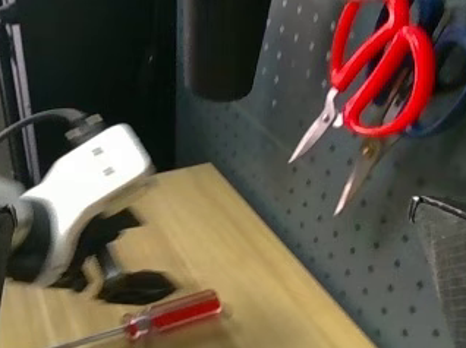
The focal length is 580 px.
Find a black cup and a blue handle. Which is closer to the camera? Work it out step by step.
Black cup: pixel (224, 5), depth ≈ 42.3 cm
Blue handle: pixel (459, 37), depth ≈ 28.4 cm
Depths: 28.4 < 42.3
Answer: blue handle
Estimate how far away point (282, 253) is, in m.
0.557
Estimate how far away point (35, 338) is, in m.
0.473
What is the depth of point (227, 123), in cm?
66.4
